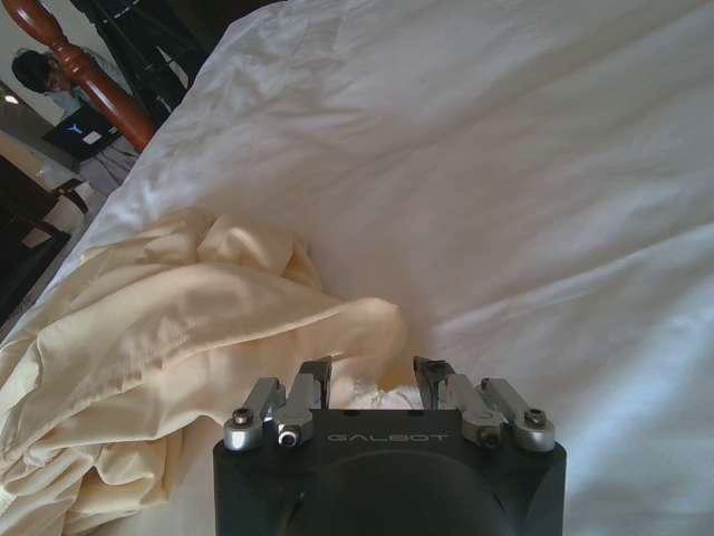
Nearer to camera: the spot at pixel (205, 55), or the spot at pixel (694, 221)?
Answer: spot at pixel (694, 221)
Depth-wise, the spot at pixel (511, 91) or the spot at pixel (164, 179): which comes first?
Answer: spot at pixel (511, 91)
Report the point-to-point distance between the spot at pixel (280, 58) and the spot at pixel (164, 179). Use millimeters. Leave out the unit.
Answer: 355
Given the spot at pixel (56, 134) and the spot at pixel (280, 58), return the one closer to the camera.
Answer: spot at pixel (280, 58)
